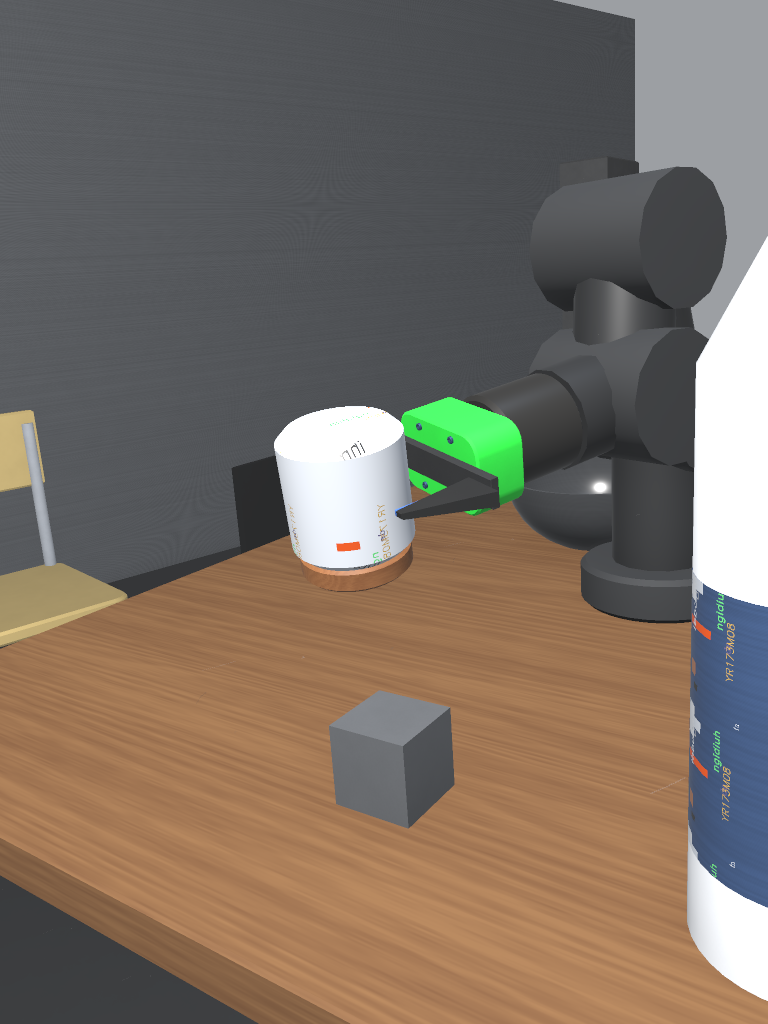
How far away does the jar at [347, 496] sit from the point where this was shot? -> 507 mm.
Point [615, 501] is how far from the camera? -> 718 mm.
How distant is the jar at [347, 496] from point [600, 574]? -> 286 mm.
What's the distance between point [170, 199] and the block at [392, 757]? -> 3484 mm.
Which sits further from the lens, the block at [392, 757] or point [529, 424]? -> Point [529, 424].
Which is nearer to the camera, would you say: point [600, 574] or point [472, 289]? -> Point [600, 574].
